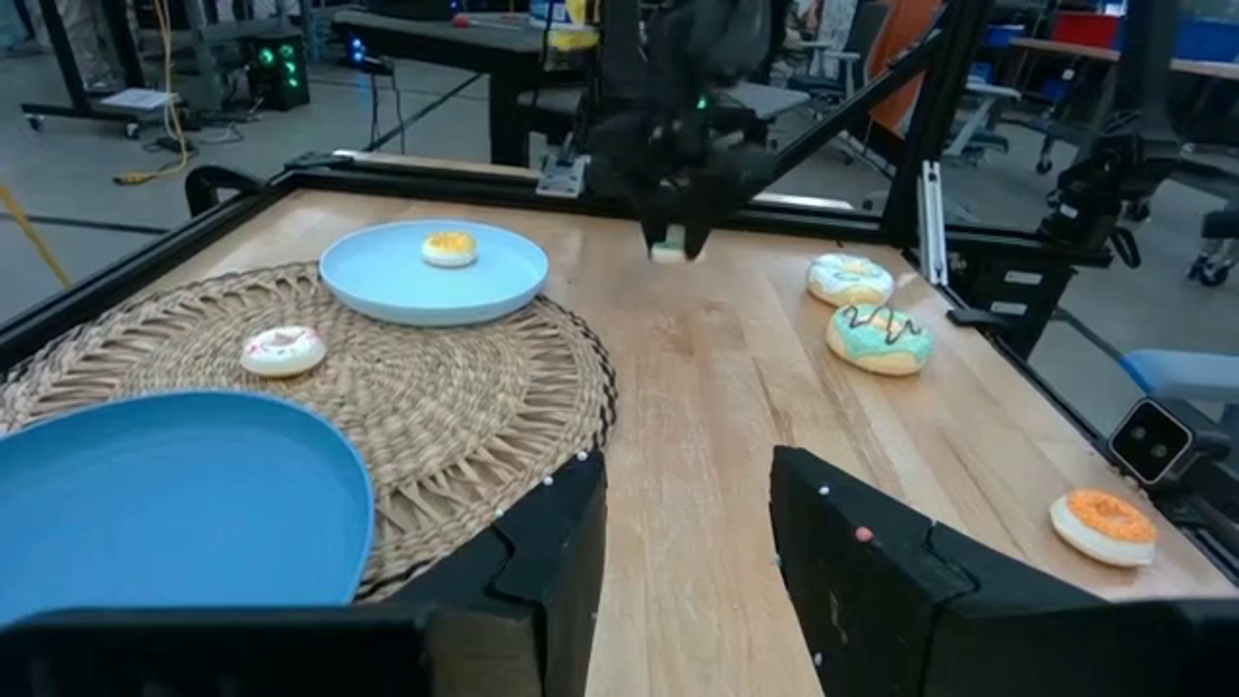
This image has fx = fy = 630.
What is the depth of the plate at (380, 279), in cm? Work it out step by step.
True size ≈ 18.0 cm
Opposite edges: (320, 272), (546, 272)
Apparent size = 546 − 320 = 226 px
Distance = focal length × true size / apparent size = 630 × 18.0 / 226 = 50.2 cm
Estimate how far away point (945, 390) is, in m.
0.483
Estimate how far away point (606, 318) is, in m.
0.529
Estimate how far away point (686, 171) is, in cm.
51.4
